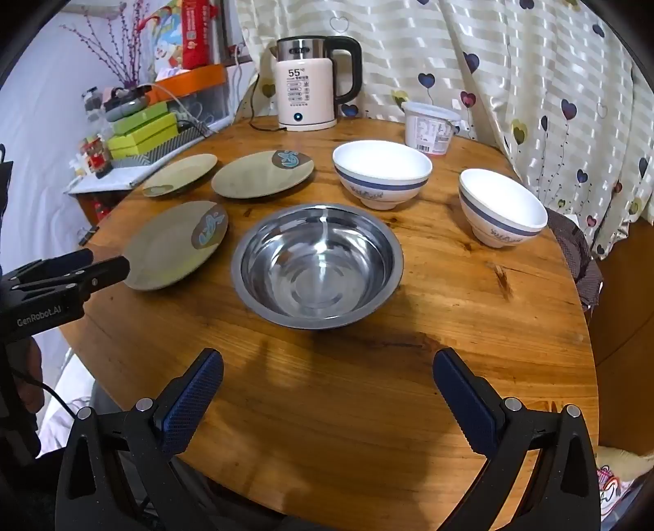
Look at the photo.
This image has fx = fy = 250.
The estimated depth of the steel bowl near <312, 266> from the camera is 0.225 metres.
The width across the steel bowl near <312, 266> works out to 0.127 metres.
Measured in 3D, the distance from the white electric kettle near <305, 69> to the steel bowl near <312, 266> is 0.461 metres.
